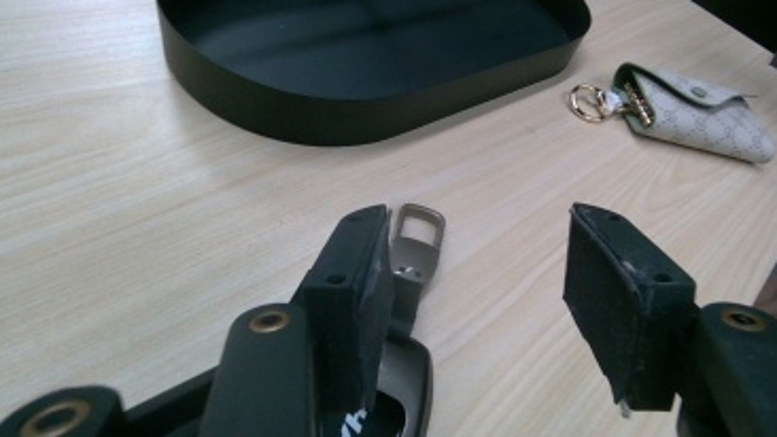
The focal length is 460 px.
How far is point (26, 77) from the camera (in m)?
0.195
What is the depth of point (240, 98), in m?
0.199
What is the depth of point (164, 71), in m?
0.220
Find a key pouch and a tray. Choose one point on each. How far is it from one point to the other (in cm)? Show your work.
Key pouch: pixel (680, 111), depth ≈ 29.9 cm
Tray: pixel (330, 49), depth ≈ 26.6 cm
Difference across the image ≈ 22.2 cm
Depth difference = 29.9 - 26.6 = 3.3 cm
Straight-line distance = sqrt(difference across the image^2 + depth difference^2) = sqrt(22.2^2 + 3.3^2) = 22.4 cm
